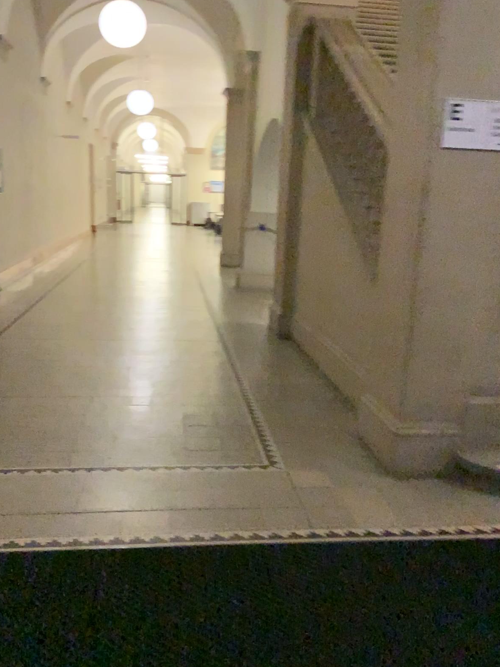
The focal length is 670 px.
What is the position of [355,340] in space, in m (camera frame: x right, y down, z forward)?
(0.65, 0.04, 4.11)

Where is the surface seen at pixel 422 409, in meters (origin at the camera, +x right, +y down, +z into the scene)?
(0.87, 0.39, 3.39)

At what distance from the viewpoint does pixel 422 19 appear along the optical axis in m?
3.10

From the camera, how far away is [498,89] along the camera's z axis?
3.12 metres

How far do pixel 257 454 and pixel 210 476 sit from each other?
1.29ft

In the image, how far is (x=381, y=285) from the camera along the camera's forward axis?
3.60m

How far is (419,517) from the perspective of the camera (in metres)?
2.94

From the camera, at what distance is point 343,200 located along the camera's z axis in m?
4.89

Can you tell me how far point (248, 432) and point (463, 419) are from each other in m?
1.21

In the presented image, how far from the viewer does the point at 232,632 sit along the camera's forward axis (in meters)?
2.13

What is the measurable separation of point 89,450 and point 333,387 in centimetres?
202

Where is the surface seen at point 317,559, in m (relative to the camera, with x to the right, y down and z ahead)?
(0.26, 0.87, 2.57)

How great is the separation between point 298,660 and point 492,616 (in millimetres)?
728

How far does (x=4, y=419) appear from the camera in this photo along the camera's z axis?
12.9 ft

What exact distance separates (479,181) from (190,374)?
2.54 metres

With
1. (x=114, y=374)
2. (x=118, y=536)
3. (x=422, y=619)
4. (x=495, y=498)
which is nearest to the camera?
(x=422, y=619)

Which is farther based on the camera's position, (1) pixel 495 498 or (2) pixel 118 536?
(1) pixel 495 498

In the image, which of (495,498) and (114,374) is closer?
(495,498)

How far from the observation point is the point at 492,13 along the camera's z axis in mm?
3042

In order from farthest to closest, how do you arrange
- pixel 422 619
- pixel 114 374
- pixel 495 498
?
1. pixel 114 374
2. pixel 495 498
3. pixel 422 619

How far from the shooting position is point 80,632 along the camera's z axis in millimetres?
2092

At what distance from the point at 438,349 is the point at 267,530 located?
127 centimetres
